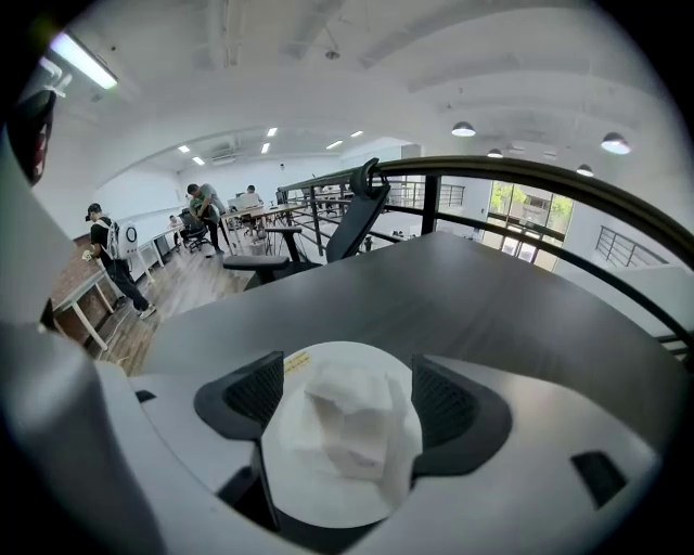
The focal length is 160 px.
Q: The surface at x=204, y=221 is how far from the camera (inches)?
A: 100.9 in
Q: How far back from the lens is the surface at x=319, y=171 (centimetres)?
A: 604.7 cm
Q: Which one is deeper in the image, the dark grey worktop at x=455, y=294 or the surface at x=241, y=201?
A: the surface at x=241, y=201
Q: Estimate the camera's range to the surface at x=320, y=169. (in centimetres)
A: 602.0 cm
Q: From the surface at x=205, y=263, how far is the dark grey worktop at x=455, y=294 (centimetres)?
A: 369.8 cm
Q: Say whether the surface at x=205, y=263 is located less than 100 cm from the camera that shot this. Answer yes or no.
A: no
